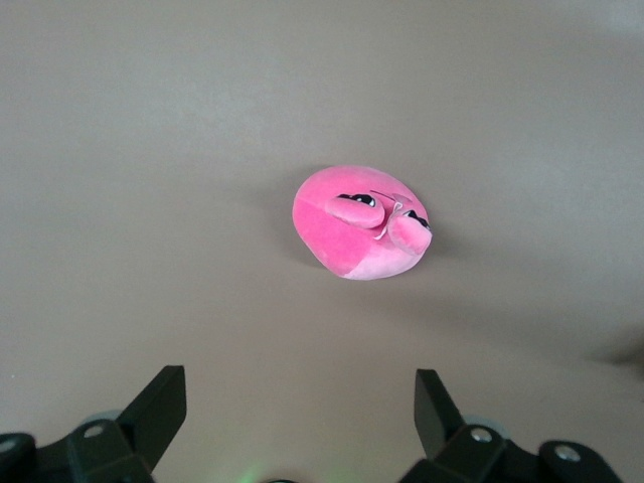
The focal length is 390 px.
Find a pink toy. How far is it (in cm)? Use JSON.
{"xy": [361, 222], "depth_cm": 40.3}
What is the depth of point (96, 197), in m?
0.610
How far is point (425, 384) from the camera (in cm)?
14.0
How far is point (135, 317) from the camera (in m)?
0.641
